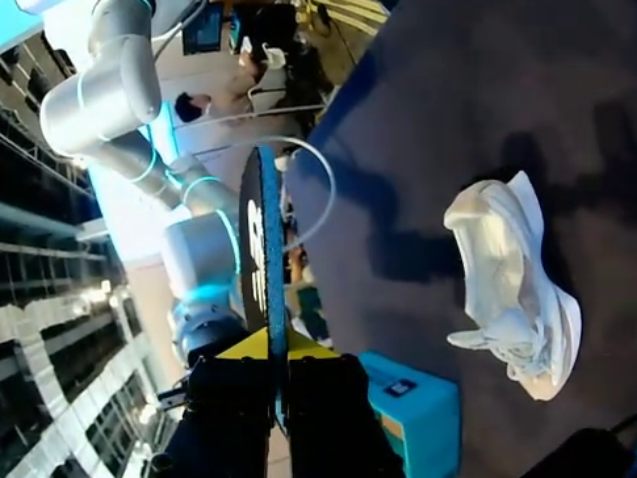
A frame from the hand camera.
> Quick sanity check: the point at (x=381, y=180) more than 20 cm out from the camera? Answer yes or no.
Yes.
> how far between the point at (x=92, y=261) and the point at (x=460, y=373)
787.1 cm.
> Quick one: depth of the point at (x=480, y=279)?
27.1 cm.
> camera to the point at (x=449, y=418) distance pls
41.4 cm.
